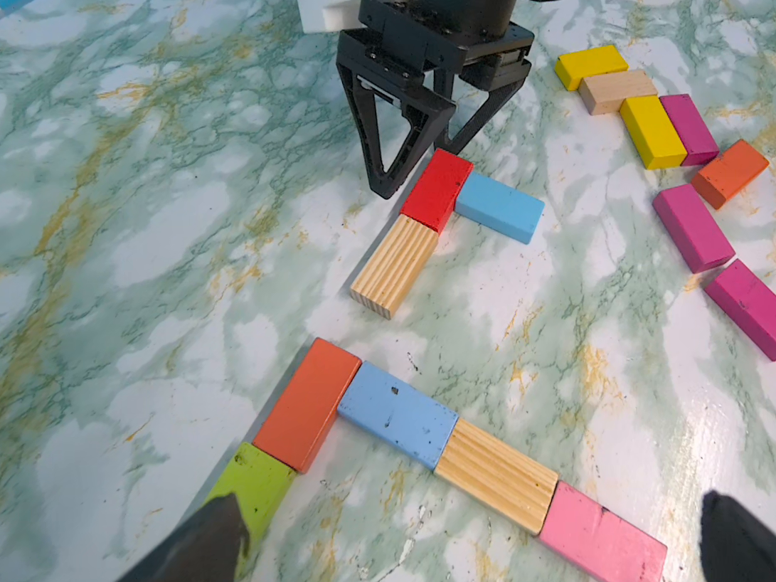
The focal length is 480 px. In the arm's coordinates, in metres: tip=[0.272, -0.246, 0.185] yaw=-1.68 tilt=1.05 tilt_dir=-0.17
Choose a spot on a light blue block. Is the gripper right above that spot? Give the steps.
Light blue block: at (384, 406)
Spot straight below the gripper: (428, 558)
Error right in the image ≈ -0.026 m
Error up in the image ≈ 0.066 m
Image right, in the arm's axes = (cos(yaw), sin(yaw)) = (cos(-1.68), sin(-1.68)) = (-0.109, -0.994)
Image up, in the arm's axes = (-sin(yaw), cos(yaw)) = (0.994, -0.109)
Move = error right × image right + error up × image up = -0.026 × (-0.109, -0.994) + 0.066 × (0.994, -0.109) = (0.068, 0.019) m
New position = tip + move = (0.272, -0.246) + (0.068, 0.019) = (0.340, -0.227) m
Length of the move = √(0.068² + 0.019²) = 0.071 m
Lined up (within 0.02 m)? 0.071 ≥ 0.02, so no
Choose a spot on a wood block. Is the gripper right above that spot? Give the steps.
Wood block: at (484, 465)
Spot straight below the gripper: (428, 558)
Error right in the image ≈ 0.027 m
Error up in the image ≈ 0.038 m
Image right, in the arm's axes = (cos(yaw), sin(yaw)) = (cos(-1.68), sin(-1.68)) = (-0.109, -0.994)
Image up, in the arm's axes = (-sin(yaw), cos(yaw)) = (0.994, -0.109)
Move = error right × image right + error up × image up = 0.027 × (-0.109, -0.994) + 0.038 × (0.994, -0.109) = (0.035, -0.031) m
New position = tip + move = (0.272, -0.246) + (0.035, -0.031) = (0.307, -0.277) m
Length of the move = √(0.035² + (-0.031)²) = 0.047 m
Lined up (within 0.02 m)? 0.047 ≥ 0.02, so no
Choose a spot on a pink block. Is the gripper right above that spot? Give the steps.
Pink block: at (588, 533)
Spot straight below the gripper: (428, 558)
Error right in the image ≈ 0.078 m
Error up in the image ≈ 0.010 m
Image right, in the arm's axes = (cos(yaw), sin(yaw)) = (cos(-1.68), sin(-1.68)) = (-0.109, -0.994)
Image up, in the arm's axes = (-sin(yaw), cos(yaw)) = (0.994, -0.109)
Move = error right × image right + error up × image up = 0.078 × (-0.109, -0.994) + 0.010 × (0.994, -0.109) = (0.001, -0.079) m
New position = tip + move = (0.272, -0.246) + (0.001, -0.079) = (0.273, -0.325) m
Length of the move = √(0.001² + (-0.079)²) = 0.079 m
Lined up (within 0.02 m)? 0.079 ≥ 0.02, so no
